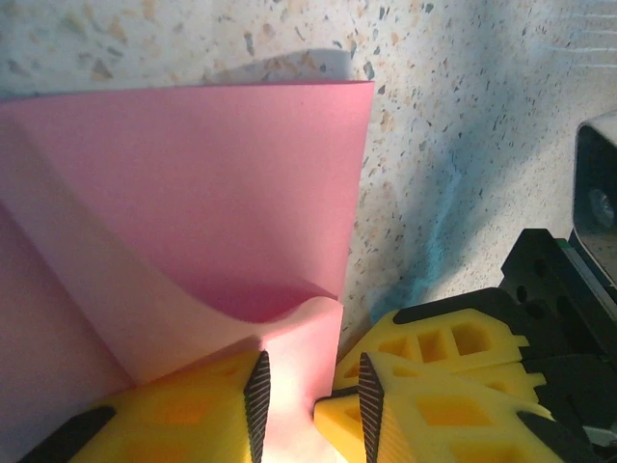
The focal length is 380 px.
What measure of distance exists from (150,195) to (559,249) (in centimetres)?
13.4

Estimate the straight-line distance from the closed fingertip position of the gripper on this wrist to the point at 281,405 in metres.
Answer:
0.023

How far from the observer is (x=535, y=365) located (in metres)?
0.104

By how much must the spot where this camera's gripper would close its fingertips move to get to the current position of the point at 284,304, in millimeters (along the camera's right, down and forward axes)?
(-7, -16, 1)

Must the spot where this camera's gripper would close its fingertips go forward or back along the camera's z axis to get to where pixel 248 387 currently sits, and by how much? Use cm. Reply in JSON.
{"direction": "back", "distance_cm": 2.3}

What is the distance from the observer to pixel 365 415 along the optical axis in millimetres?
85

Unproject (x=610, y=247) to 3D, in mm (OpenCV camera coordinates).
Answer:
(74, 4, 90)

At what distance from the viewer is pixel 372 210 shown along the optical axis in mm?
112

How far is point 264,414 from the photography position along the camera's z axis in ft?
0.291

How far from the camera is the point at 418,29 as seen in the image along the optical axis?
0.098 meters

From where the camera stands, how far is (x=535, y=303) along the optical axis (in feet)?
0.396

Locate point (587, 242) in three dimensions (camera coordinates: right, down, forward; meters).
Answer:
(0.076, 0.003, 0.101)

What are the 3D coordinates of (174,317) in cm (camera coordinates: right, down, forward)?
(-2.6, 1.7, 7.1)

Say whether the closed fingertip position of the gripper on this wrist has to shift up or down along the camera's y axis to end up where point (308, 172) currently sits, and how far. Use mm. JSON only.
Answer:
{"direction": "up", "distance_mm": 47}

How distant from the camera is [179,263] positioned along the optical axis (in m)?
0.069

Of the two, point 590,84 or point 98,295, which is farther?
point 590,84

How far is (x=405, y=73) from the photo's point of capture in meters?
0.101

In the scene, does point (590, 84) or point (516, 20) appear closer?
point (516, 20)

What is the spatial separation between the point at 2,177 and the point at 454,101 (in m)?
0.125

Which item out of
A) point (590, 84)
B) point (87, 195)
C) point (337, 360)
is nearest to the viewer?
point (87, 195)

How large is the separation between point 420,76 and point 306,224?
5.6 centimetres

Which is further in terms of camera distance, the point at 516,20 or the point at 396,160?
the point at 516,20

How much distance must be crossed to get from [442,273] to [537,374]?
0.255 ft

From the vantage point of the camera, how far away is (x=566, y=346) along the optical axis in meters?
0.108

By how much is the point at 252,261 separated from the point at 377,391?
3.6 cm

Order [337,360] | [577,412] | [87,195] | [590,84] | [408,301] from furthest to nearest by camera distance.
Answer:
[590,84], [408,301], [337,360], [577,412], [87,195]
